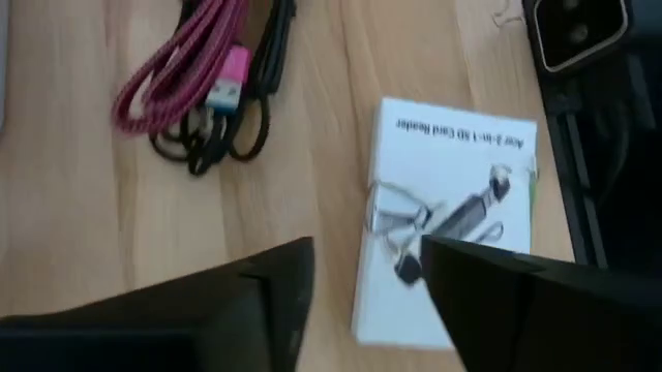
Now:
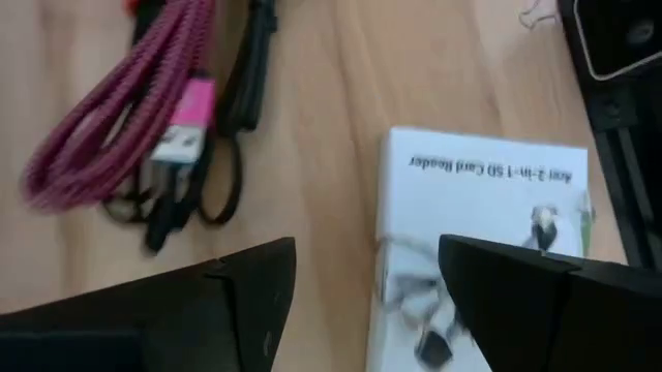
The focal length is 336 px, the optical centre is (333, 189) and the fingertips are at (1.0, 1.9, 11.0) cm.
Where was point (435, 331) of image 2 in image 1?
[411, 255]
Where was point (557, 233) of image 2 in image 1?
[509, 186]
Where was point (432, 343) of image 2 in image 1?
[408, 265]
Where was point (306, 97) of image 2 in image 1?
[316, 72]
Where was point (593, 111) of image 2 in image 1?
[547, 97]
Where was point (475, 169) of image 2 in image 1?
[447, 133]
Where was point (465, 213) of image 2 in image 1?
[439, 167]
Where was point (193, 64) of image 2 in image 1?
[235, 35]
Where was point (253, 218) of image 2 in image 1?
[270, 165]
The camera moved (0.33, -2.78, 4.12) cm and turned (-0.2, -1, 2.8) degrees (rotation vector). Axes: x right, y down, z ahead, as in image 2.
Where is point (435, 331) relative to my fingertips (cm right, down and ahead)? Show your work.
In image 1: (411, 255)
Lens distortion: small
Without the rotation = (411, 255) rotated by (0.2, 1, -2.8) degrees = (420, 250)
Parallax in y = 250 - 331 = -81 px
Pixels from centre = 250 - 189 = 61 px
Depth = (focal length × move down - pixels from centre × move ahead) / parallax = (336 × (-2.78) - 61 × 4.12) / (-81) = (-934.08 - 251.32) / (-81) = -1185.4 / (-81) = 14.6 cm
Right of the camera = (x - centre x) × depth / focal length = (435 - 333) × 14.6 / 336 = 4.4 cm
Down from the camera = (y - centre y) × depth / focal length = (331 - 189) × 14.6 / 336 = 6.2 cm
Offset = (right, down, depth) - fingertips = (4.4, 6.2, 14.6) - (1.0, 1.9, 11.0) = (3.4, 4.3, 3.6) cm
Is that point where the fingertips would close? no
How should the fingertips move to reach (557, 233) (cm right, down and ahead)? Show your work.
In image 1: (509, 186)
Lens distortion: small
Without the rotation = (509, 186) rotated by (0.2, 1, -2.8) degrees = (516, 176)
Parallax in y = 176 - 233 = -57 px
Pixels from centre = 176 - 189 = -13 px
Depth = (focal length × move down - pixels from centre × move ahead) / parallax = (336 × (-2.78) - (-13) × 4.12) / (-57) = (-934.08 - (-53.56)) / (-57) = -880.52 / (-57) = 15.4 cm
Right of the camera = (x - centre x) × depth / focal length = (557 - 333) × 15.4 / 336 = 10.3 cm
Down from the camera = (y - centre y) × depth / focal length = (233 - 189) × 15.4 / 336 = 2.0 cm
Offset = (right, down, depth) - fingertips = (10.3, 2.0, 15.4) - (1.0, 1.9, 11.0) = (9.3, 0.1, 4.4) cm
Is that point where the fingertips would close? no
